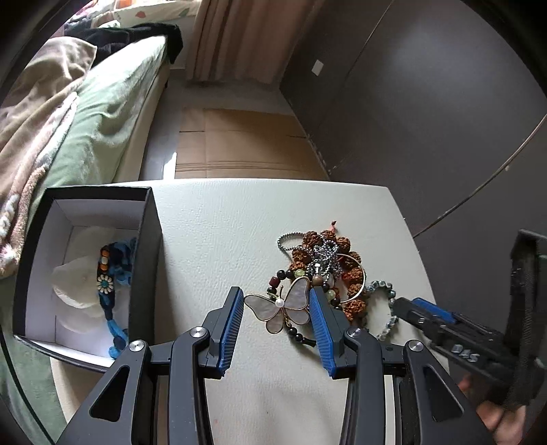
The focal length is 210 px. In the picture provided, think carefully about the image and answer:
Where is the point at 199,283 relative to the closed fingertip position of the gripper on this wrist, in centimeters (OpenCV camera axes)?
(-6.0, 0.1, 2.6)

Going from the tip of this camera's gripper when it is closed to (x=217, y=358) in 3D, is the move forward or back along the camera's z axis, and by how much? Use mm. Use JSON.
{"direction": "back", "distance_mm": 64}

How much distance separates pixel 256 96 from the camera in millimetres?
1171

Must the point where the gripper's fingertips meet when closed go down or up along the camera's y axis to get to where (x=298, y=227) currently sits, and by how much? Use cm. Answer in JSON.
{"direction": "up", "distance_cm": 4.5}

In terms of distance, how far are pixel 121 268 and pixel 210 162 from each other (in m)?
0.761

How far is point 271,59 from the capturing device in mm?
1023

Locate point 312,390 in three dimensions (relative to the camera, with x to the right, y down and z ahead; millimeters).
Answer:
(31, 127, 141)

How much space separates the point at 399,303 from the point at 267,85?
5.257 feet

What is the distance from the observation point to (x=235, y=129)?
0.934 meters

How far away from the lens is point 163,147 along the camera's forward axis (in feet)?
2.487

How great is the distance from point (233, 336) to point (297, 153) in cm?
101.0

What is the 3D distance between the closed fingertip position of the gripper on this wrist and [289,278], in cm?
3.9

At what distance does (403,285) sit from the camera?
21.8 centimetres

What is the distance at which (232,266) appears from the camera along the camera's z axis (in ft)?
0.566

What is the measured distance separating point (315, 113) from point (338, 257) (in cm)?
105.6

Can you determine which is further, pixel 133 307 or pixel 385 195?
pixel 385 195

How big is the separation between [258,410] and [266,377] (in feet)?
0.098

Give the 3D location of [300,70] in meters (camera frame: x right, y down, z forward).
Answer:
(0.163, -1.066, 1.023)

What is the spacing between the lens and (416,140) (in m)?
0.506

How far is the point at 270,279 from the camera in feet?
0.580

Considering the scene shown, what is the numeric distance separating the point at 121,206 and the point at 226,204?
10.1 cm

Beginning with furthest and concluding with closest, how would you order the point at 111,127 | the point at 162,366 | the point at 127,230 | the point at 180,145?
1. the point at 180,145
2. the point at 111,127
3. the point at 127,230
4. the point at 162,366

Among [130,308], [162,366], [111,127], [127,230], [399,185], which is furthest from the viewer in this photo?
[399,185]

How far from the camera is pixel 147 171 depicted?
0.681m

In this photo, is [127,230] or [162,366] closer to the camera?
[162,366]

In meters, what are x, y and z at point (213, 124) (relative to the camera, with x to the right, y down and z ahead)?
(-0.308, -0.571, 0.914)
